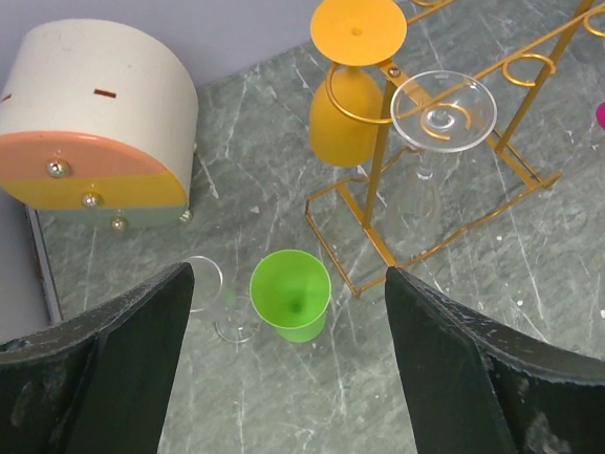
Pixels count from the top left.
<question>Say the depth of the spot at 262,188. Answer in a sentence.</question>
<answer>The camera sees the spot at 262,188 at a depth of 652 millimeters.</answer>
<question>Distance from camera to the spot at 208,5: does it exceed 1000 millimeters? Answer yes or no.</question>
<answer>no</answer>
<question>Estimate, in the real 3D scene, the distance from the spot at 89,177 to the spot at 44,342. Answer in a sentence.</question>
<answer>The 3D distance between the spot at 89,177 and the spot at 44,342 comes to 448 millimeters.</answer>
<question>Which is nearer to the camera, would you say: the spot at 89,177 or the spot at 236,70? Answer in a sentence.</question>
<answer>Measured from the camera, the closer of the spot at 89,177 and the spot at 236,70 is the spot at 89,177.</answer>
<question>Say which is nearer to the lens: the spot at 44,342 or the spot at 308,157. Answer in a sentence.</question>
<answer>Between the spot at 44,342 and the spot at 308,157, the one closer to the camera is the spot at 44,342.</answer>
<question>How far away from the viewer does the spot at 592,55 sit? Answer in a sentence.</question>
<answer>In camera coordinates, the spot at 592,55 has a depth of 717 millimeters.</answer>
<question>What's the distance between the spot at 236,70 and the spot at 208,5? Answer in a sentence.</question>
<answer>Between the spot at 236,70 and the spot at 208,5, the distance is 147 millimeters.</answer>
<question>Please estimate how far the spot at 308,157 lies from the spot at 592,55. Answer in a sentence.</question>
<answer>Taking depth into account, the spot at 308,157 and the spot at 592,55 are 532 millimeters apart.</answer>
